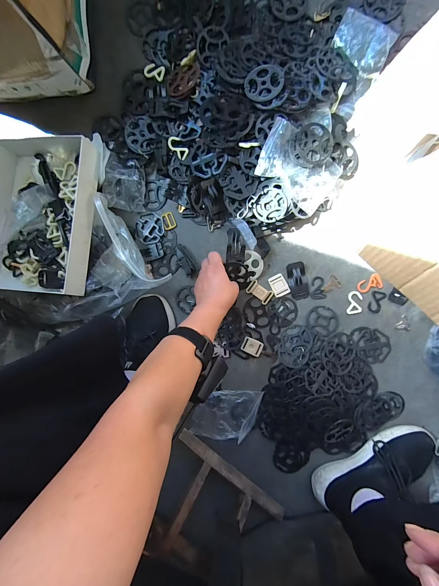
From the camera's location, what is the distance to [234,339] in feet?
1.73

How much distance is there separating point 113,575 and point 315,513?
1.899 feet

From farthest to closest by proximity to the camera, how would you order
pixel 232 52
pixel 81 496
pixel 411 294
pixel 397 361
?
pixel 397 361 > pixel 232 52 > pixel 411 294 > pixel 81 496

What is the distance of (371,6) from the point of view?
452mm

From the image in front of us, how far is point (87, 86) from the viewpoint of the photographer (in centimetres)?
50.6

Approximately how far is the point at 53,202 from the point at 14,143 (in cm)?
17.3

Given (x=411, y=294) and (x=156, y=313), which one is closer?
(x=411, y=294)

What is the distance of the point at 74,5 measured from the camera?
445 mm

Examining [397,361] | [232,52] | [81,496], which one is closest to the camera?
[81,496]

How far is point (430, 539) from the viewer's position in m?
0.19

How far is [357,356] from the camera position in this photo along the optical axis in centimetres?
50.0

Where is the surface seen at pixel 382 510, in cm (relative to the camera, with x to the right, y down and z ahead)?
(26.6, 35.5, 42.1)

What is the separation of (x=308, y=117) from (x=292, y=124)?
2.9 cm

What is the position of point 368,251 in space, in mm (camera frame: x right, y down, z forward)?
(173, -48, 299)

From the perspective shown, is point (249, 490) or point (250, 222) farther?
point (249, 490)

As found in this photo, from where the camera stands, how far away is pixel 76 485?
0.18m

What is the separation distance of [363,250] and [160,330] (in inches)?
14.38

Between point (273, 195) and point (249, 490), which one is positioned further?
point (249, 490)

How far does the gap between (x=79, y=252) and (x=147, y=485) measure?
1.324ft

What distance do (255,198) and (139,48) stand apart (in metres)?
0.38

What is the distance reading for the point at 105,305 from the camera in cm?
49.6

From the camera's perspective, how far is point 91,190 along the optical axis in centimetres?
49.0

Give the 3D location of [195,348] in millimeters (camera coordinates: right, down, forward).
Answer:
(-31, 71, 334)
